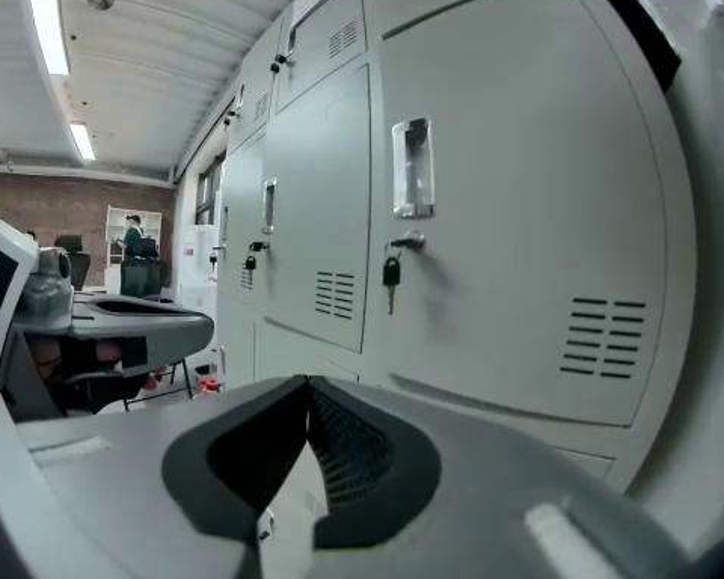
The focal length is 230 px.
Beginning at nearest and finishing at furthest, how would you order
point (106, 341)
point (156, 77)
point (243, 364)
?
1. point (106, 341)
2. point (243, 364)
3. point (156, 77)

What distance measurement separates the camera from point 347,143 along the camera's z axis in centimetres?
27.8

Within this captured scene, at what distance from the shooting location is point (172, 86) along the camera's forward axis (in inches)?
51.05

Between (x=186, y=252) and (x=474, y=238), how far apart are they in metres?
1.908

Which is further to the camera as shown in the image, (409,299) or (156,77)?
(156,77)

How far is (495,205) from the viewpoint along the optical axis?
18.0 cm

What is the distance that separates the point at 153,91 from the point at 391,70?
3.045 m

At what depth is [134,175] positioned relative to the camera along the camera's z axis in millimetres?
2461

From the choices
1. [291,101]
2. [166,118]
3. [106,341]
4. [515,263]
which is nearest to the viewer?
[106,341]

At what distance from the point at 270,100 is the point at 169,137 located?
3.640m

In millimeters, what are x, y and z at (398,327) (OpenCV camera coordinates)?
(38, 39, 238)

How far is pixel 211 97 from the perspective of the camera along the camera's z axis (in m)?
1.667

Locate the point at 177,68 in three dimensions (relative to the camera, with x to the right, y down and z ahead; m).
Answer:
(-1.645, -2.107, 1.100)

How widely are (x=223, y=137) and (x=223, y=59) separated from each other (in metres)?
1.108

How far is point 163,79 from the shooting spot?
1.147m

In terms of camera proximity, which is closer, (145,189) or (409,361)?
(409,361)

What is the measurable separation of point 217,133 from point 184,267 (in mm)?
1910

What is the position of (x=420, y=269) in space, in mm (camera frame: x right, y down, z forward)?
(56, -19, 222)

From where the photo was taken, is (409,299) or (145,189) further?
(145,189)

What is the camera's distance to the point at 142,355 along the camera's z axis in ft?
0.299

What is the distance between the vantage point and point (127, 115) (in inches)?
54.57

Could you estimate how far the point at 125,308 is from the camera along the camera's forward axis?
0.112 meters

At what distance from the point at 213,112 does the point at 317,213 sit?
278.8 cm
